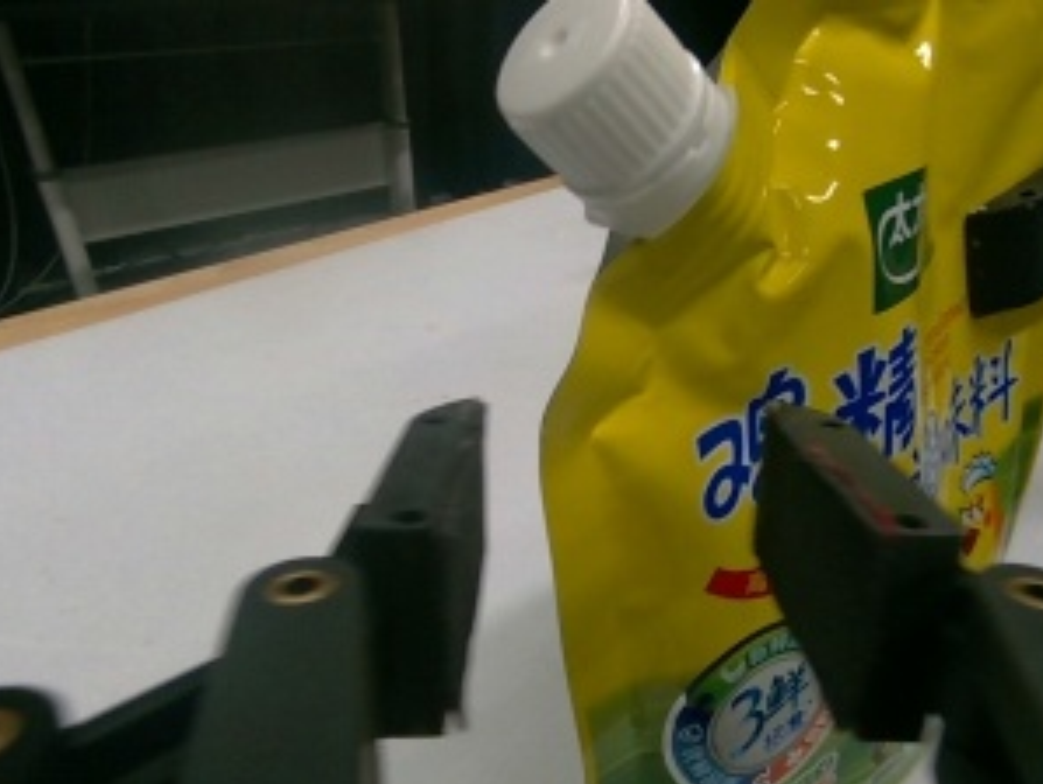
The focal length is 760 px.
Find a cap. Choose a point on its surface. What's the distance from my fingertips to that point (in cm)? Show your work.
Where the fingertips would meet: at (619, 463), depth ≈ 11.2 cm
Cap: at (614, 106), depth ≈ 10.5 cm
Ahead = object depth - fingertip depth = 10.5 - 11.2 = -0.7 cm
Right of the fingertips ≈ -0.1 cm
Down from the fingertips ≈ -5.0 cm
Total distance = √(ahead² + right² + down²) = √((-0.7)² + (-0.1)² + (-5.0)²) = 5.0 cm
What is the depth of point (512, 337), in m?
0.41
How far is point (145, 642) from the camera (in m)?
0.24
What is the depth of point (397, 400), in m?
0.36
